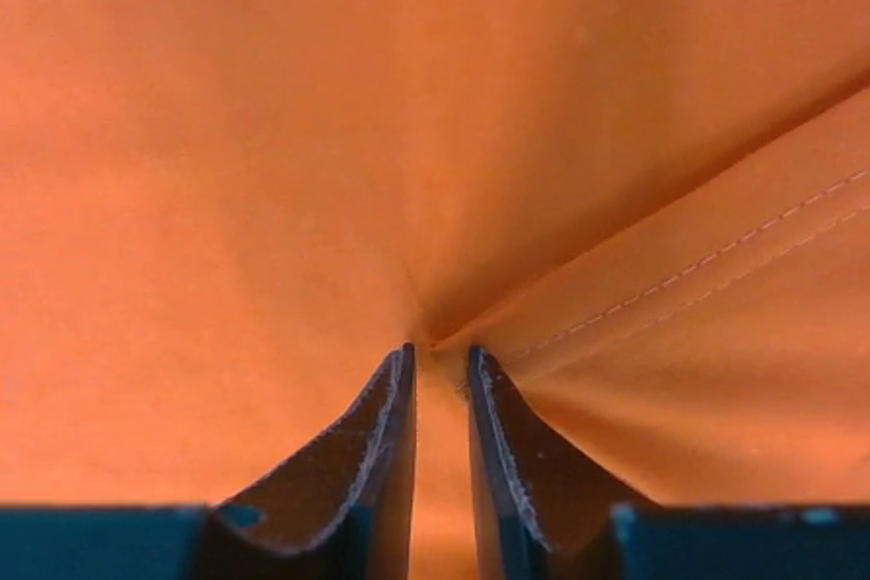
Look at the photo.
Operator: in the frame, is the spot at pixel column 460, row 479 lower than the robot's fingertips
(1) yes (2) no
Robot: 1
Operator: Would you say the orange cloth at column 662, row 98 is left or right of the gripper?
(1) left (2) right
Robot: 2
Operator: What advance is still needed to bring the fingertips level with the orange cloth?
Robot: 22 mm.
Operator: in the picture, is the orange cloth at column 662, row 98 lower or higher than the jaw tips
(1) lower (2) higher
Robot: 2
